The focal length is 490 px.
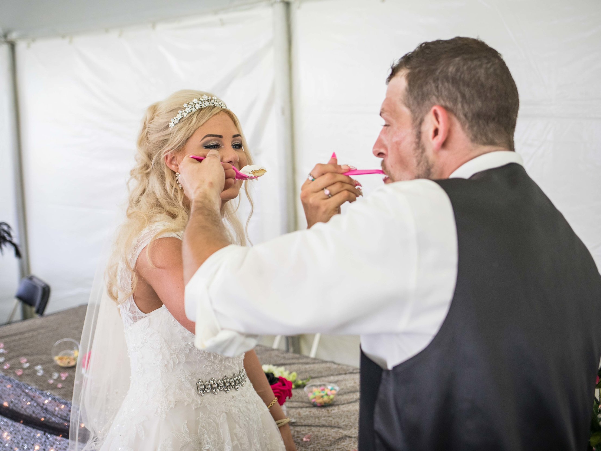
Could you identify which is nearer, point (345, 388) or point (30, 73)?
point (345, 388)

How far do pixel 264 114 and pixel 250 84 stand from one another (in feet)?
0.87

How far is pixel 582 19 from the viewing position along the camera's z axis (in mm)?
2640

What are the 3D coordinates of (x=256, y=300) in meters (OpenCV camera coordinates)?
(-0.08, 0.14, 0.87)

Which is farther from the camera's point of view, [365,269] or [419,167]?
[419,167]

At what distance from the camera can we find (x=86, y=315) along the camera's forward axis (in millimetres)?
1972

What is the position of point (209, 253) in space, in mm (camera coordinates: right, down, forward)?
(-185, 57, 981)

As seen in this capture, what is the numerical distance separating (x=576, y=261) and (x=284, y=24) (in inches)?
121

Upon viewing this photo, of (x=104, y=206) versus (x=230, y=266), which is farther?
(x=104, y=206)

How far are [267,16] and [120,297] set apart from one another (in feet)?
8.88

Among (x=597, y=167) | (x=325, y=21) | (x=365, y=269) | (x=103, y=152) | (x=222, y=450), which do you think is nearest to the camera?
(x=365, y=269)

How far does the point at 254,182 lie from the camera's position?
12.4ft

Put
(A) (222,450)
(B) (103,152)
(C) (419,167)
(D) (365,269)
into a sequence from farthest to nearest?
1. (B) (103,152)
2. (A) (222,450)
3. (C) (419,167)
4. (D) (365,269)

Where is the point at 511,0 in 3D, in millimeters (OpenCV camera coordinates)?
(1209, -1290, 2794)

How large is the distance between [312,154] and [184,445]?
8.32 feet

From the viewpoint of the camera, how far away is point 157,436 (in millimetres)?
1524

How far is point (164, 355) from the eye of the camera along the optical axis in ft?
5.29

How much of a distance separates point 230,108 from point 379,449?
333cm

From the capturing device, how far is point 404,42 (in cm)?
318

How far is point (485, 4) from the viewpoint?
286cm

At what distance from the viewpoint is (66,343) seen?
347 cm

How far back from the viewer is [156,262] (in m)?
1.52

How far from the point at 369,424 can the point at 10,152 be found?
5423 mm
